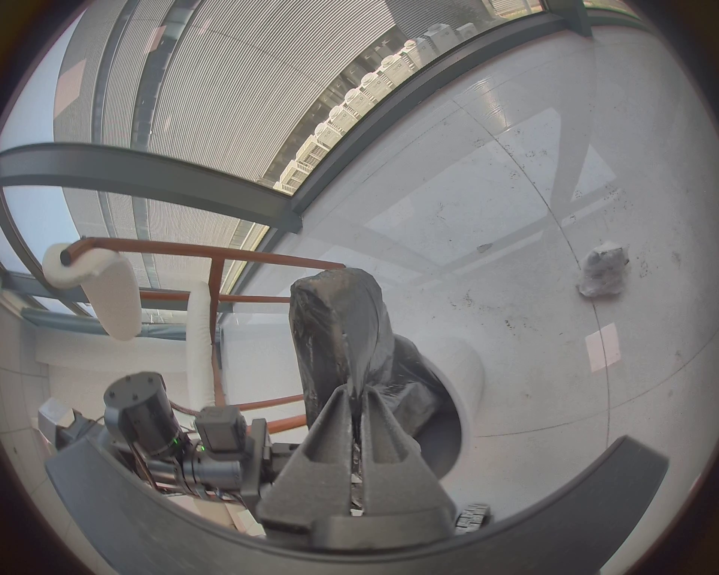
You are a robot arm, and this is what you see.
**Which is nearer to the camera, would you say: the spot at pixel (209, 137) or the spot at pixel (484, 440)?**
That would be the spot at pixel (484, 440).

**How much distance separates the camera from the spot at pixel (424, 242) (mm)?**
Around 460 mm.

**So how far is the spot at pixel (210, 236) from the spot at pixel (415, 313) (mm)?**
About 1129 mm, straight-line.

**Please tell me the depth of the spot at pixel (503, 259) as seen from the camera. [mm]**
Approximately 334 mm.

